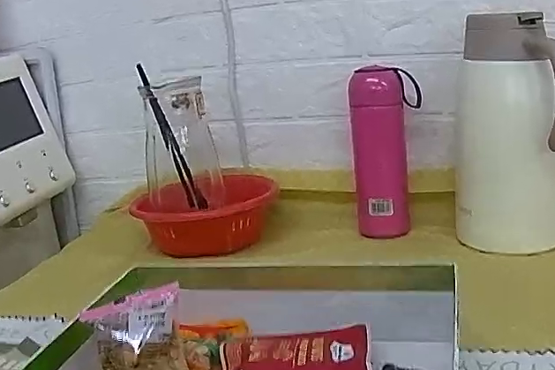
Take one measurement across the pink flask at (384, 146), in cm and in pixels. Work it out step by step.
True span ≈ 20.3 cm
Opposite edges: (384, 65), (384, 238)
Span in pixels = 238 - 65 = 173 px
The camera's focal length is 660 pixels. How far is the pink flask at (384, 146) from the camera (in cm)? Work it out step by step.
Depth = focal length · true span / span in pixels = 660 · 20.3 / 173 = 77.4 cm
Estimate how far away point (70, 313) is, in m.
0.670
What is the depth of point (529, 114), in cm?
62.2
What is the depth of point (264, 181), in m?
0.843
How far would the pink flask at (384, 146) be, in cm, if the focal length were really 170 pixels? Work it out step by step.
Depth = focal length · true span / span in pixels = 170 · 20.3 / 173 = 19.9 cm
